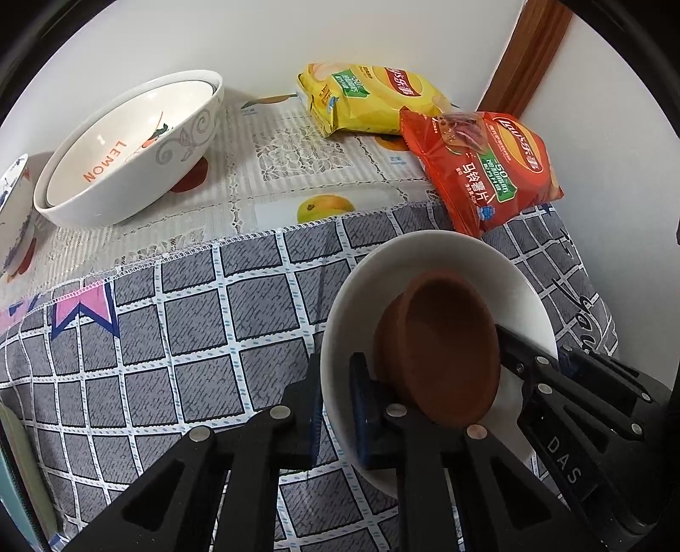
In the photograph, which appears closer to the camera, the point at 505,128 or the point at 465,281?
the point at 465,281

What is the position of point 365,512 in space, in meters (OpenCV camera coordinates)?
(0.016, 0.117, 0.104)

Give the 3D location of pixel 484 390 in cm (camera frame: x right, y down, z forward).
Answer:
(7.1, 4.6, 10.5)

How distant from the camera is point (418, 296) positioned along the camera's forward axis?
0.11m

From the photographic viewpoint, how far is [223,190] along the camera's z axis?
0.18 m

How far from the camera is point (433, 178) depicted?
0.17 m

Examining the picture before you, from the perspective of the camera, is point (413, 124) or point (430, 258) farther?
point (413, 124)

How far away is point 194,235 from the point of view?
0.15m

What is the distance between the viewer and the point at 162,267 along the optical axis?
140mm

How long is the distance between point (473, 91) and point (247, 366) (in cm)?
52.3

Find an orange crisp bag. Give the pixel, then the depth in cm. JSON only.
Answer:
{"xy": [485, 166], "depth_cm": 15.4}

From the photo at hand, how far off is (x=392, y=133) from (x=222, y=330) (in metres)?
0.23

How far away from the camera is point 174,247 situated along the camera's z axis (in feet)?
0.48

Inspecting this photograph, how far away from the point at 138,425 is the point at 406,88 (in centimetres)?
36.8

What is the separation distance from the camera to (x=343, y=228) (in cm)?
16.7

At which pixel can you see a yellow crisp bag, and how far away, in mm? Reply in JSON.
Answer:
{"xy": [370, 98], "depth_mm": 184}

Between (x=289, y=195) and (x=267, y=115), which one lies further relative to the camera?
(x=267, y=115)

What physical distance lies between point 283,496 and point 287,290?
0.12m

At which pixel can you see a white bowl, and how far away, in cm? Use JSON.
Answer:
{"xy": [476, 263], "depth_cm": 12.2}

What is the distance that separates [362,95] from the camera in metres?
0.18

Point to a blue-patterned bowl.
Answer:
(13, 212)

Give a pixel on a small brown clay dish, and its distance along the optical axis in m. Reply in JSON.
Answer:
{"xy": [442, 348], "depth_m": 0.119}
